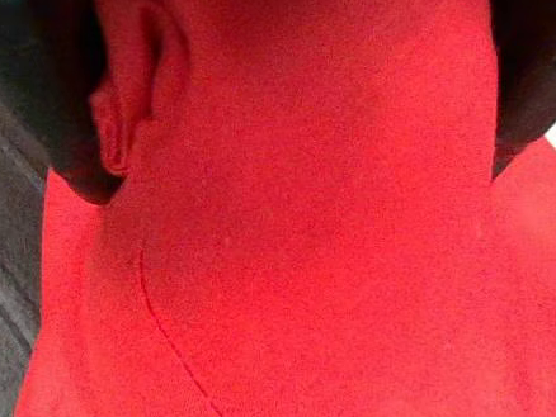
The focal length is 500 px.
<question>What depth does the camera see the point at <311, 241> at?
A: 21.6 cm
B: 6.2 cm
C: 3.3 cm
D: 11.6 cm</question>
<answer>B</answer>
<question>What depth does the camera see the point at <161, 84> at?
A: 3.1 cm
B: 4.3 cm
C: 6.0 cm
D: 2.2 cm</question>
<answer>C</answer>
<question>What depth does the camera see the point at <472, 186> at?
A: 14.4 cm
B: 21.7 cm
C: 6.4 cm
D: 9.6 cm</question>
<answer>C</answer>
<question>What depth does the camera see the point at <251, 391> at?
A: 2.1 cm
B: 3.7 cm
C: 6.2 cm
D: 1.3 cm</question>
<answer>C</answer>
